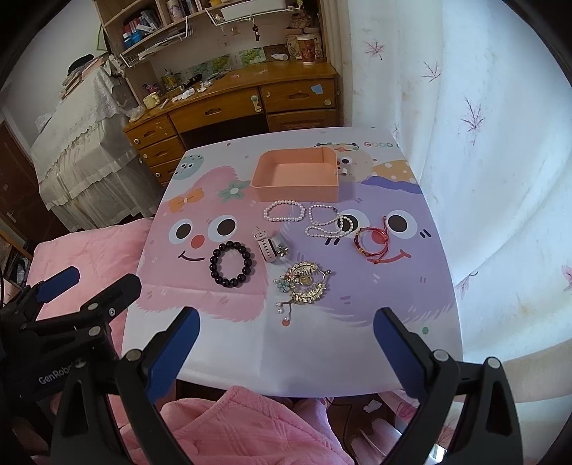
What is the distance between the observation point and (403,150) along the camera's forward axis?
480 millimetres

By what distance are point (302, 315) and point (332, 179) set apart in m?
0.299

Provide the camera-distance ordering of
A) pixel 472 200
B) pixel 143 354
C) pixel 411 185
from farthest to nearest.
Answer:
pixel 411 185 > pixel 472 200 > pixel 143 354

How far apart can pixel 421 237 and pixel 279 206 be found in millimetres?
295

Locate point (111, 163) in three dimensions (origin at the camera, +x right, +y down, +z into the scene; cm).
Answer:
(-108.5, -51.5, 95.6)

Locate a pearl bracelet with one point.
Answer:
[284, 211]

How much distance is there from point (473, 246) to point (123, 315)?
90.6 centimetres

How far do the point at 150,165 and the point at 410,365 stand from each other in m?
1.522

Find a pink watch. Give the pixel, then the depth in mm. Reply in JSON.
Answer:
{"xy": [268, 246], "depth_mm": 401}

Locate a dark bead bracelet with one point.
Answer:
(232, 264)

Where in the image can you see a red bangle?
(371, 243)

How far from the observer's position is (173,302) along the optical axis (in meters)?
0.381

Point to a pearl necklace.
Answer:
(327, 223)

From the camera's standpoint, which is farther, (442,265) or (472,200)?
(442,265)

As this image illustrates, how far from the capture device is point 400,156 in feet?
1.577

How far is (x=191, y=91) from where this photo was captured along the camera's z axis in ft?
2.719

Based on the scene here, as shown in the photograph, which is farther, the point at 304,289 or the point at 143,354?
the point at 304,289

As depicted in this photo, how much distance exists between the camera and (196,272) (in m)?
0.407

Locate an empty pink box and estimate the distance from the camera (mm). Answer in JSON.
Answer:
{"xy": [296, 175], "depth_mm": 488}

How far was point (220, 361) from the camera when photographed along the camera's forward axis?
0.317 meters

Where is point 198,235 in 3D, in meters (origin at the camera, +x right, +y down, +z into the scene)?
(-0.193, -0.023, 0.452)

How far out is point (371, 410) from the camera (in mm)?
717

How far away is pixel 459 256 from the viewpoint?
29.2cm
